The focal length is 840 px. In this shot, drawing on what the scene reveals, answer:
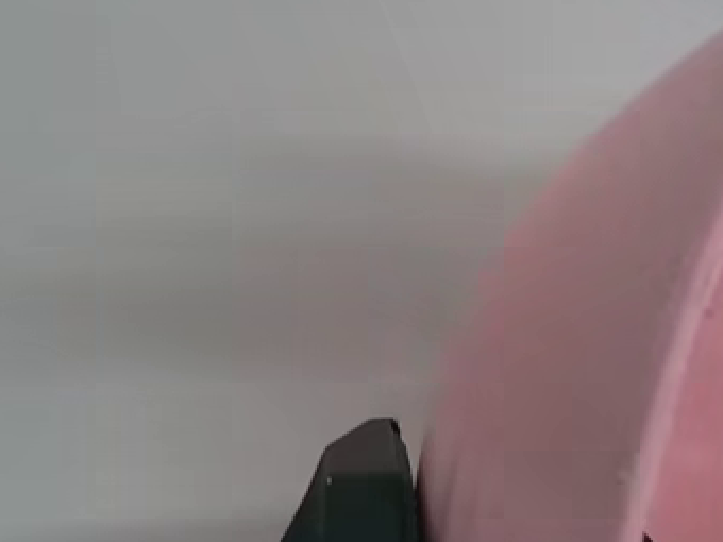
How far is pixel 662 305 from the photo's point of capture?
2.14 inches

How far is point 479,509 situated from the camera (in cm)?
6.3

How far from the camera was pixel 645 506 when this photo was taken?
0.175 ft

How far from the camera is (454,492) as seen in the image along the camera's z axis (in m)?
0.068

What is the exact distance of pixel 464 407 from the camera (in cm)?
7.0

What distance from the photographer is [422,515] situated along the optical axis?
72 mm

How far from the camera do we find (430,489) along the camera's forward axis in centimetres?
7.2
